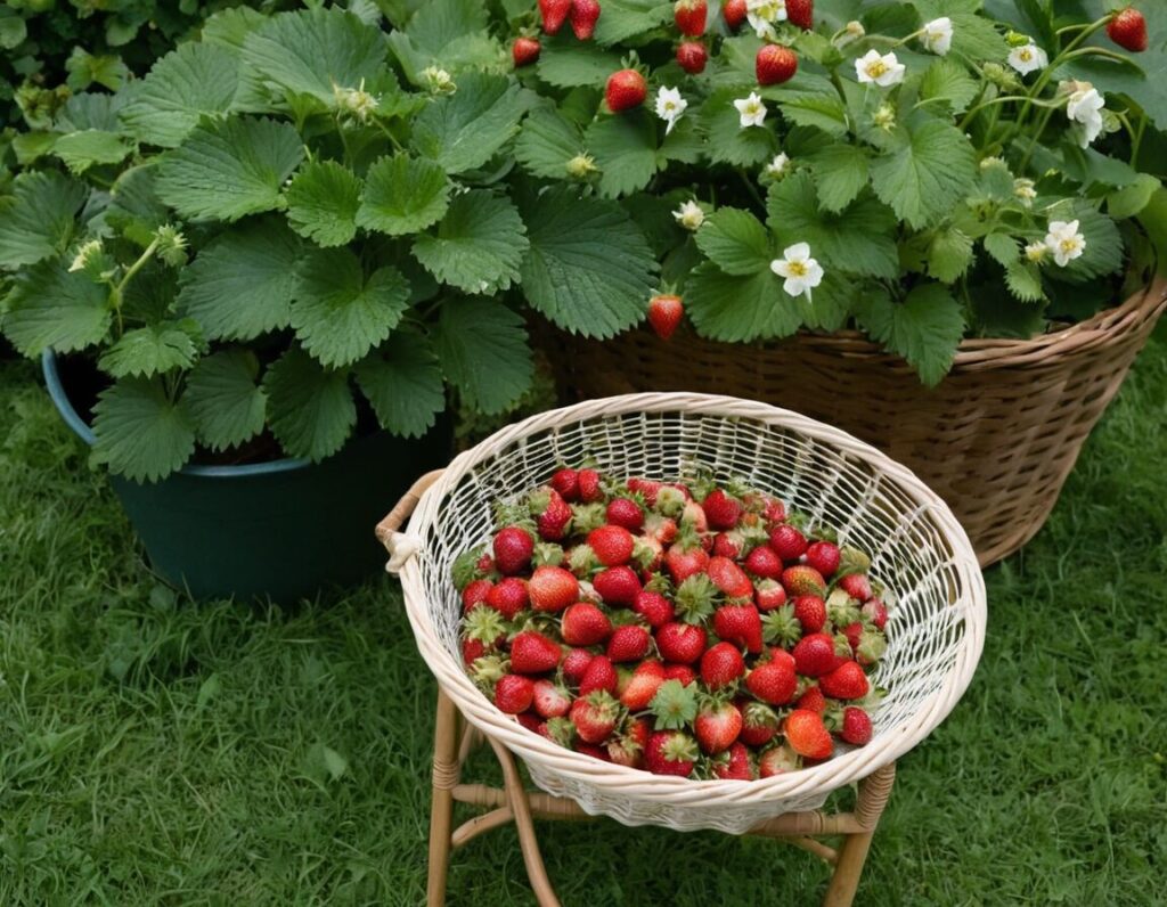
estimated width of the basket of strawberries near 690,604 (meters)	0.38
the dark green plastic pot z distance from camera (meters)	1.43
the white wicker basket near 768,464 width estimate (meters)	0.40
